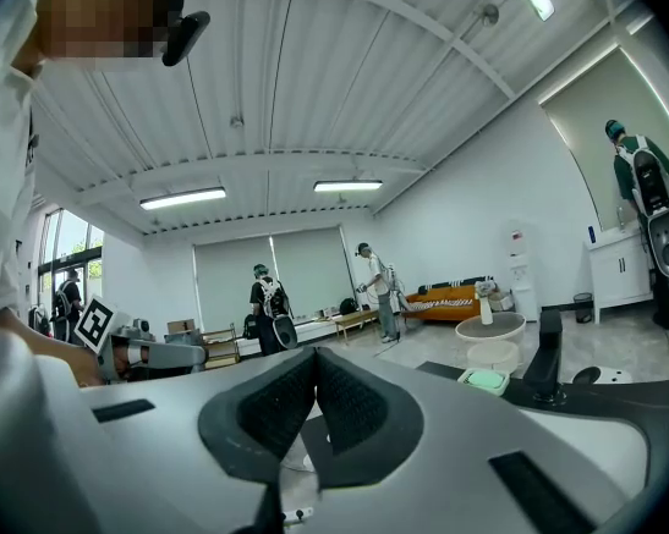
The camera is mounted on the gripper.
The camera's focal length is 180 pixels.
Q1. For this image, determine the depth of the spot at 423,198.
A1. 340 centimetres

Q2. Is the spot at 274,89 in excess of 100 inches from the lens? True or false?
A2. False

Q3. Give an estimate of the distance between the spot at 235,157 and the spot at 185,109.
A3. 86 centimetres

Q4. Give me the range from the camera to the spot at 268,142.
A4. 184 centimetres

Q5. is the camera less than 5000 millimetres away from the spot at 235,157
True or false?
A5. True

